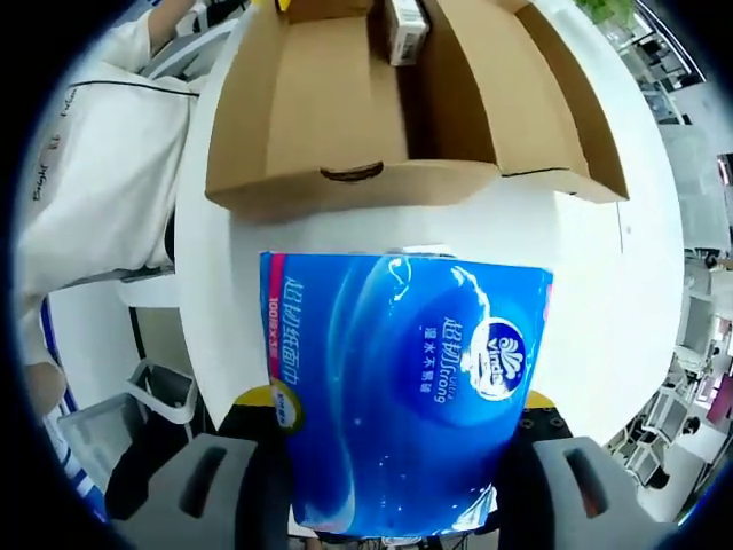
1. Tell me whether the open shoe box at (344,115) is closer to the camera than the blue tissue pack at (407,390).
Nope.
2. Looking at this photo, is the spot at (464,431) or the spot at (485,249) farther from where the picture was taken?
The spot at (485,249).
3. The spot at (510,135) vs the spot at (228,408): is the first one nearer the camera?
Yep.
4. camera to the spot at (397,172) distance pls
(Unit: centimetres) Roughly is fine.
About 11 cm.
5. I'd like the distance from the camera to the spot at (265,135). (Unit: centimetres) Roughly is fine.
About 16 cm.
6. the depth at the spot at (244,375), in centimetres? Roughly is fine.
About 19 cm.
